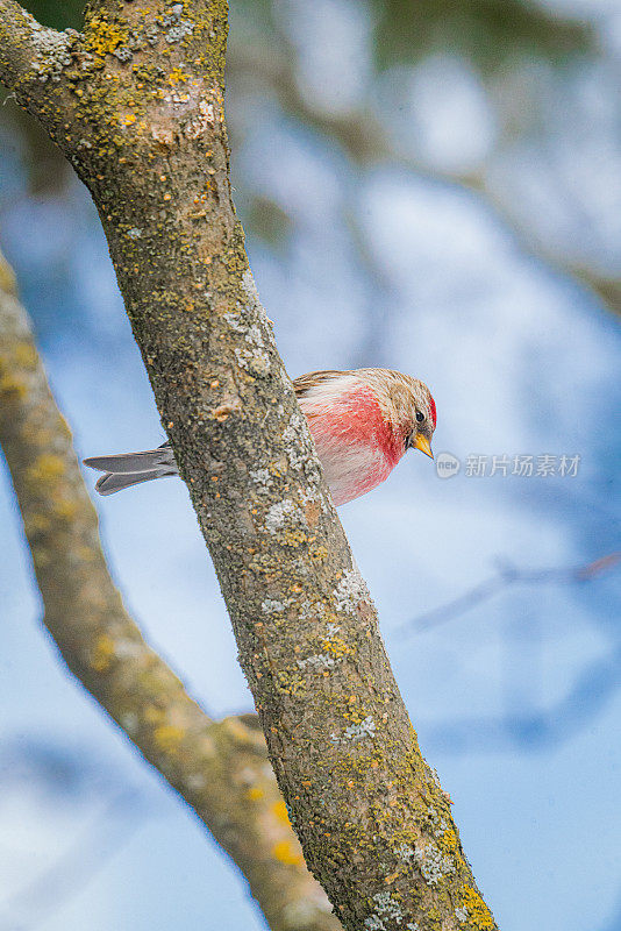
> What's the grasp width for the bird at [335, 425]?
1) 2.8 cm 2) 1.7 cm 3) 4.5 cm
3
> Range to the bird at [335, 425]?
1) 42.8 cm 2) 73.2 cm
1
